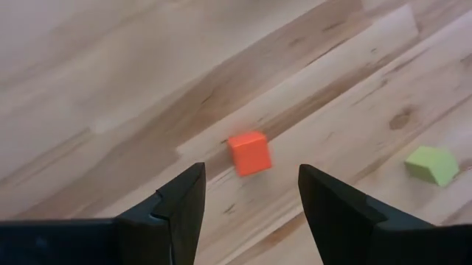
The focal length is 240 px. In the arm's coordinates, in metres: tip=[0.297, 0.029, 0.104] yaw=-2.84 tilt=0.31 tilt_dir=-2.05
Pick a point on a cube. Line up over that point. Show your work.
Cube: pixel (248, 152)
Going straight down, the gripper lands at: (222, 139)
Gap right in the image: about 0.019 m
Gap up in the image: about -0.007 m
Image right, in the arm's axes = (cos(yaw), sin(yaw)) = (cos(-2.84), sin(-2.84)) = (-0.955, -0.297)
Image up, in the arm's axes = (-sin(yaw), cos(yaw)) = (0.297, -0.955)
Move = gap right * image right + gap up * image up = 0.019 * (-0.955, -0.297) + (-0.007) * (0.297, -0.955) = (-0.020, 0.001) m
New position = tip + move = (0.297, 0.029) + (-0.020, 0.001) = (0.277, 0.030) m
Distance to move = sqrt((-0.020)^2 + 0.001^2) = 0.02002 m
Already lined up (within 0.02 m)? 0.02002 >= 0.02, so no
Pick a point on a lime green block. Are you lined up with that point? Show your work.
Lime green block: pixel (433, 163)
Going straight down, the gripper lands at: (222, 139)
Gap right in the image: about 0.224 m
Gap up in the image: about -0.031 m
Image right, in the arm's axes = (cos(yaw), sin(yaw)) = (cos(-2.84), sin(-2.84)) = (-0.955, -0.297)
Image up, in the arm's axes = (-sin(yaw), cos(yaw)) = (0.297, -0.955)
Move = gap right * image right + gap up * image up = 0.224 * (-0.955, -0.297) + (-0.031) * (0.297, -0.955) = (-0.223, -0.037) m
New position = tip + move = (0.297, 0.029) + (-0.223, -0.037) = (0.074, -0.008) m
Distance to move = sqrt((-0.223)^2 + (-0.037)^2) = 0.226 m
Lined up (within 0.02 m)? 0.226 >= 0.02, so no
